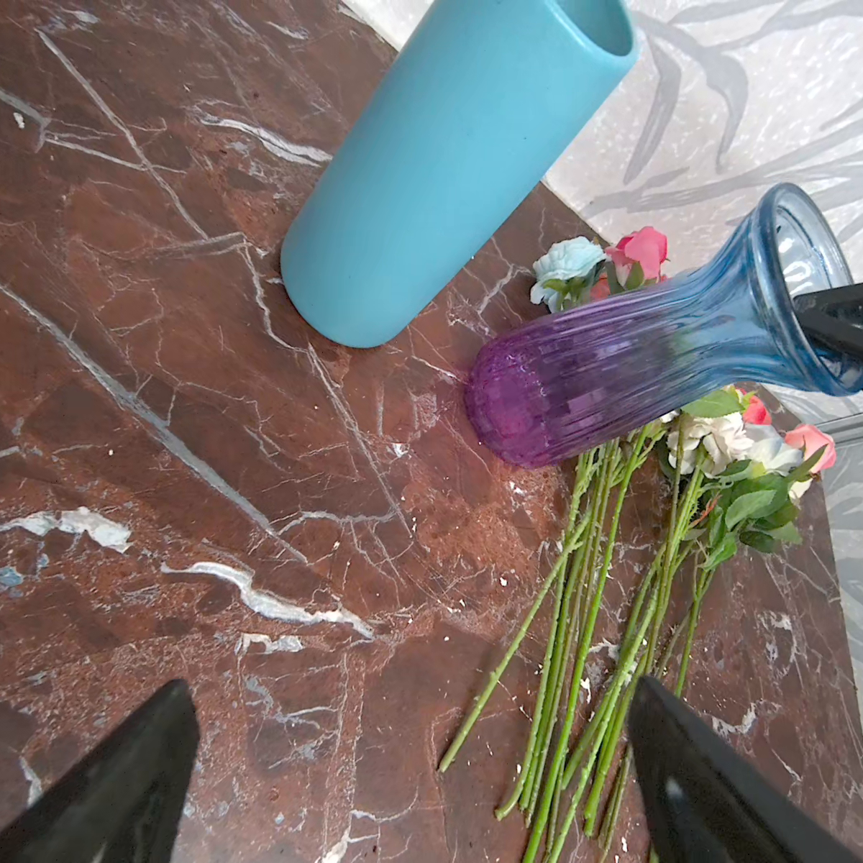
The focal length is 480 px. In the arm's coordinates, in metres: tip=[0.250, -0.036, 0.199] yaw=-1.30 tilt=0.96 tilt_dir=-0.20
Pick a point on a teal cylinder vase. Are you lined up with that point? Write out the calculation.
Teal cylinder vase: at (502, 76)
Where the gripper would land if it went straight down: (198, 657)
Offset right in the picture ≈ 0.043 m
Offset up in the picture ≈ 0.196 m
Picture right, in the arm's axes = (cos(yaw), sin(yaw)) = (cos(-1.30), sin(-1.30)) = (0.267, -0.964)
Picture up, in the arm's axes = (-sin(yaw), cos(yaw)) = (0.964, 0.267)
Move = offset right * picture right + offset up * picture up = 0.043 * (0.267, -0.964) + 0.196 * (0.964, 0.267) = (0.200, 0.011) m
Goal = tip + move = (0.250, -0.036) + (0.200, 0.011) = (0.450, -0.025) m
Length of the move = sqrt(0.200^2 + 0.011^2) = 0.200 m
Lined up (within 0.02 m)? 0.200 >= 0.02, so no
